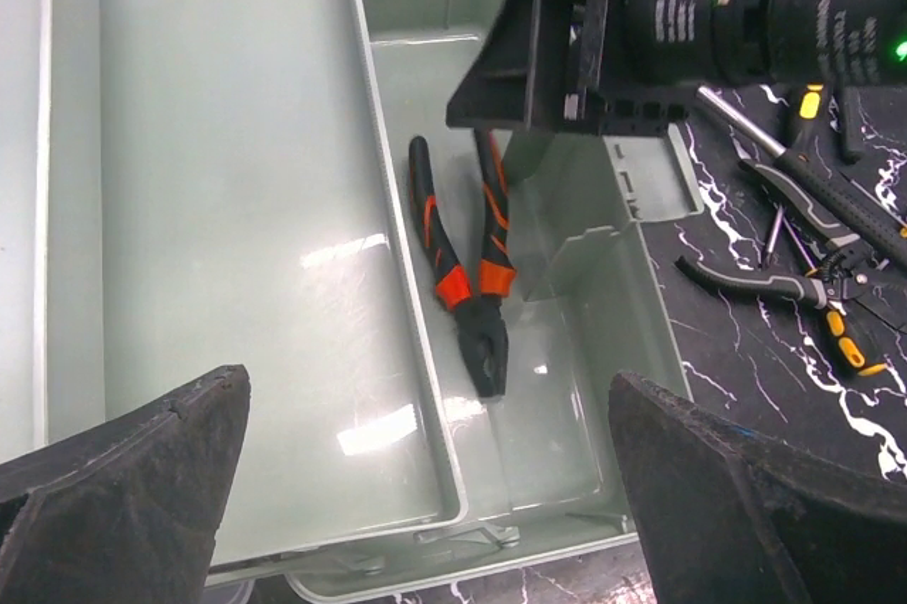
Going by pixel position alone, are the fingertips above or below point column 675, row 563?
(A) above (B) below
A
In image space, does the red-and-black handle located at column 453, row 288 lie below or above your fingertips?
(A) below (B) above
B
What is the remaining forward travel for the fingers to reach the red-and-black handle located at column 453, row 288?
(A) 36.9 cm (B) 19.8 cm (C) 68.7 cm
B
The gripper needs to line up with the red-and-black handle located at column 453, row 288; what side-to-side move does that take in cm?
right: 1.4 cm
